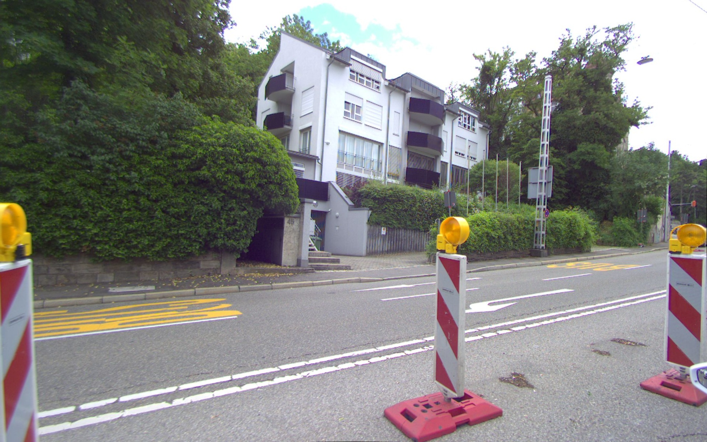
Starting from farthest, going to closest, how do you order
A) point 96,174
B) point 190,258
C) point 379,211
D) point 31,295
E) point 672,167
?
point 672,167 > point 379,211 > point 190,258 > point 96,174 > point 31,295

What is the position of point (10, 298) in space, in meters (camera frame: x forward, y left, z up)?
(7.06, 6.74, -1.39)

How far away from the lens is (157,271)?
31.4 feet

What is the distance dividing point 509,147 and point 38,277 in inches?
1449

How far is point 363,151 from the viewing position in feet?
93.1

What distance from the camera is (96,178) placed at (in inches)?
329

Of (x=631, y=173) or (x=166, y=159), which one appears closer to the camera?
(x=166, y=159)

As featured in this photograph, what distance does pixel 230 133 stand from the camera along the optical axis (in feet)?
30.6

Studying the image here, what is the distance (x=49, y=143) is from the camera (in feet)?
25.7

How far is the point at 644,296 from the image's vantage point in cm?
788

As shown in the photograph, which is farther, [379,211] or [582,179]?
[582,179]

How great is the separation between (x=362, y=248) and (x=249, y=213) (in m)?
10.9

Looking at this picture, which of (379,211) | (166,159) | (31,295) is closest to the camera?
(31,295)

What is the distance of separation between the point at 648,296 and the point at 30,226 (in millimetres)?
13493

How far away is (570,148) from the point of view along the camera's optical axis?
1346 inches

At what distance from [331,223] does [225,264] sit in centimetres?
1253

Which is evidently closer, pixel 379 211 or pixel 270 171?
pixel 270 171

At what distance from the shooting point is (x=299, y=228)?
40.0 feet

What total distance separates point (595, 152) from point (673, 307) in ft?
119

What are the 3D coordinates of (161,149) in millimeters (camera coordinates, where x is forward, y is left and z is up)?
(8947, 4818, 1756)

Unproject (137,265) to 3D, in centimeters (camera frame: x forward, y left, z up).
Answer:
(933, 563, -103)

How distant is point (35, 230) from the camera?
8.00 m

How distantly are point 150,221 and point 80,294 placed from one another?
2.18 meters
